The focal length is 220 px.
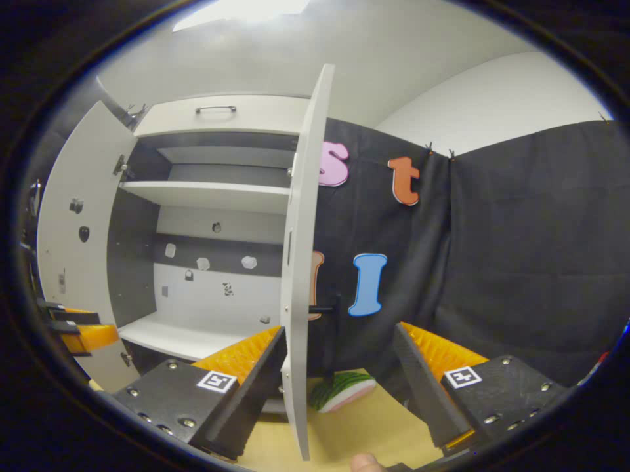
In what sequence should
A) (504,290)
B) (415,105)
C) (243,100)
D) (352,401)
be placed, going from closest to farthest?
(243,100)
(504,290)
(352,401)
(415,105)

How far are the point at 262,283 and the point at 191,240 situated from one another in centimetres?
29.7

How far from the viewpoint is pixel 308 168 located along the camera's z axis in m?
0.177

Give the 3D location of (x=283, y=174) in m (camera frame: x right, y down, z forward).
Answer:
(-0.110, -0.240, 0.692)

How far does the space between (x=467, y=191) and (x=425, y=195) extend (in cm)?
22.4

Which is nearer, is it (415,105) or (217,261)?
(217,261)

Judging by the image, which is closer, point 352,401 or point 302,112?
point 302,112

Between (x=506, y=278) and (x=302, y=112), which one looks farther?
(x=506, y=278)

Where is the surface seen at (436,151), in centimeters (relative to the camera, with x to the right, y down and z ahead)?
(84.1, -69.6, 120.4)

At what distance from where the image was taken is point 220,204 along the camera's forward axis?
0.557 meters

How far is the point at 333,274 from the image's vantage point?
81.1cm

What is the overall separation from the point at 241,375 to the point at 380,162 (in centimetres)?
97.4

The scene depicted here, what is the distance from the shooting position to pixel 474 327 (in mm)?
622

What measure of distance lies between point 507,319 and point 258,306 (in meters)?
0.938

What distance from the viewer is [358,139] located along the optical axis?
2.927ft

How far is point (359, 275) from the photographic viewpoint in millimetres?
823

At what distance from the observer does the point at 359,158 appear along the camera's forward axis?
0.861 m

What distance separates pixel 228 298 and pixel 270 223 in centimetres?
32.1

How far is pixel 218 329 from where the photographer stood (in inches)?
24.56

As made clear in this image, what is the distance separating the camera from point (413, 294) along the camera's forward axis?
83.4cm

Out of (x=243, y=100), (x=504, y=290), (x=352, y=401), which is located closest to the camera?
(x=243, y=100)

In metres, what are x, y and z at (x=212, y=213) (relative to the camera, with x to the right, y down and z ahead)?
(-0.348, -0.088, 0.657)

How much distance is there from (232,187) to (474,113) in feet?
4.978
